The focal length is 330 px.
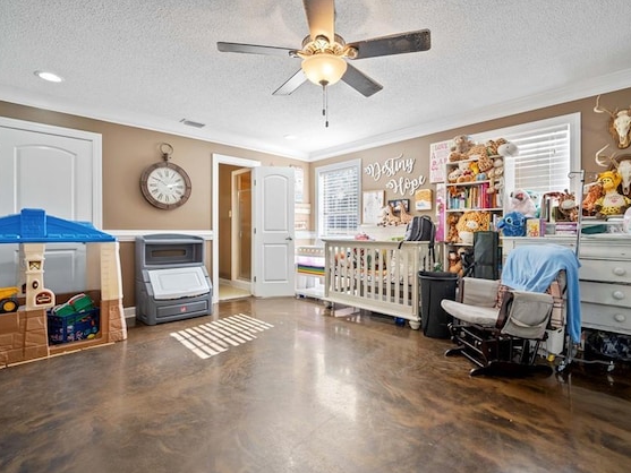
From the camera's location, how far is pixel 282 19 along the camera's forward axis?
7.25 feet

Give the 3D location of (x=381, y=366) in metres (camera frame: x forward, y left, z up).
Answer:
(2.54, -0.51, -1.01)

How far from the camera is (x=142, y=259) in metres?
3.88

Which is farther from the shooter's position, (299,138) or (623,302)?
(299,138)

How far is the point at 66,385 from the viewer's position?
7.48 ft

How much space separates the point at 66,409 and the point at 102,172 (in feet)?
9.16

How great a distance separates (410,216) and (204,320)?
295 centimetres

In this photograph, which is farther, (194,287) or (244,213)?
(244,213)

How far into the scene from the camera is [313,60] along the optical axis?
2.01 metres

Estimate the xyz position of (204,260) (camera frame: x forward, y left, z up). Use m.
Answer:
(4.52, 1.51, -0.33)

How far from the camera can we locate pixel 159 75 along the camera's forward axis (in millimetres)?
3021

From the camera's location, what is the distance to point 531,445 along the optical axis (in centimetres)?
159

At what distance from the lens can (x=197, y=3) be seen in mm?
2065

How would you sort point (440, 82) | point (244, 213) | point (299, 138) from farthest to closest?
point (244, 213) > point (299, 138) > point (440, 82)

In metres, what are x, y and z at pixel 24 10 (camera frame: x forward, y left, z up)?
(2.15, 1.88, 1.46)

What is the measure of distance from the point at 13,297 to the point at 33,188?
1358mm

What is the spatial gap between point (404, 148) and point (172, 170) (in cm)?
316

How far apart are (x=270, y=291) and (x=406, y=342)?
8.49ft

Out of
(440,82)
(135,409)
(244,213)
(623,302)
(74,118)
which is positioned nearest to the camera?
(135,409)

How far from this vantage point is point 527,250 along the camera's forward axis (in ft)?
8.59

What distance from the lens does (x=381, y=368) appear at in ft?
8.21

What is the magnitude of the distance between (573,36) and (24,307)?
474 centimetres

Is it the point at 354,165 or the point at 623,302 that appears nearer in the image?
the point at 623,302
